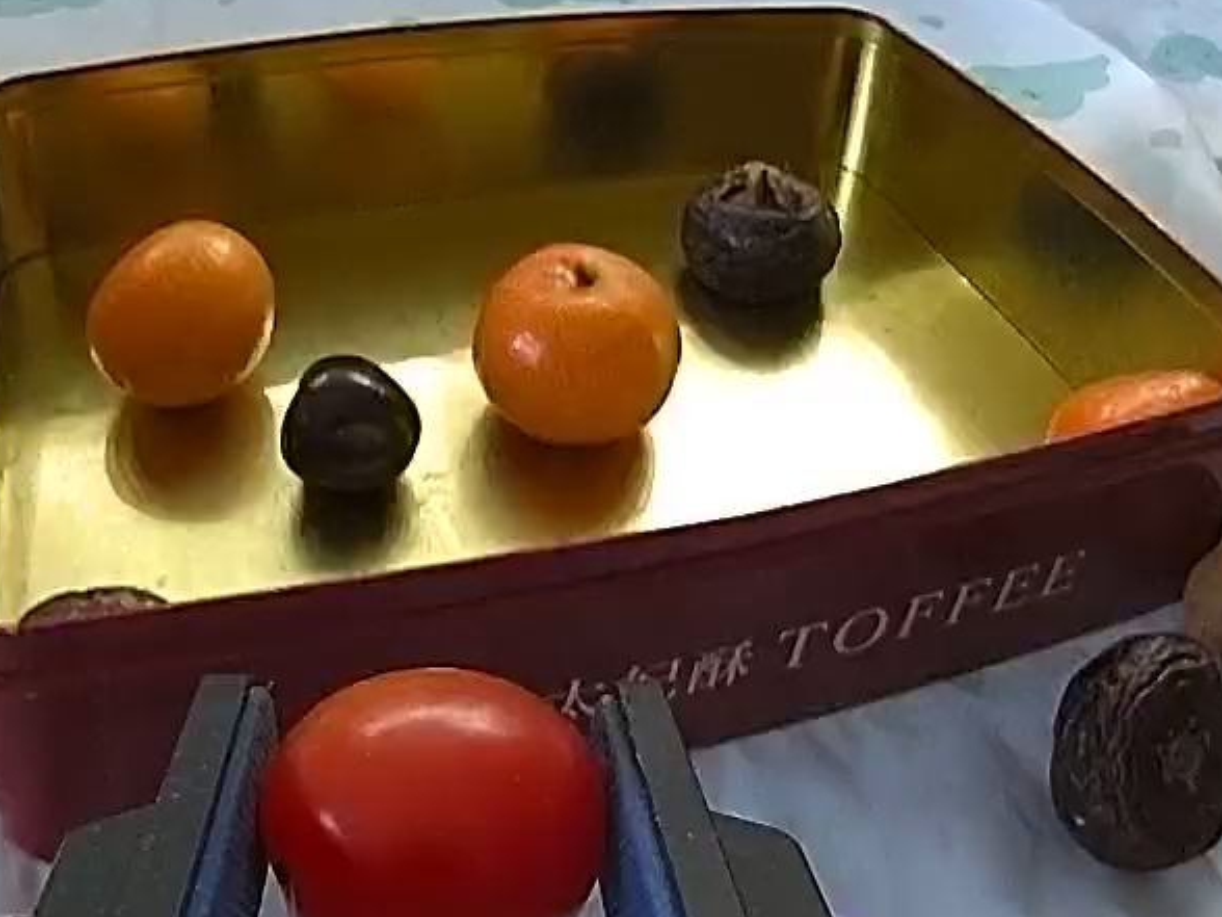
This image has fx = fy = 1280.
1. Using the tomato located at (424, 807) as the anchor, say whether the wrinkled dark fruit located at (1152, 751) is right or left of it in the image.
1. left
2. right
2
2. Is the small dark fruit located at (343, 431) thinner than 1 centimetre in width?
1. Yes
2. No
2
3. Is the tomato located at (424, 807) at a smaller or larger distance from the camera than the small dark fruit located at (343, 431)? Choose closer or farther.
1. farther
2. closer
2
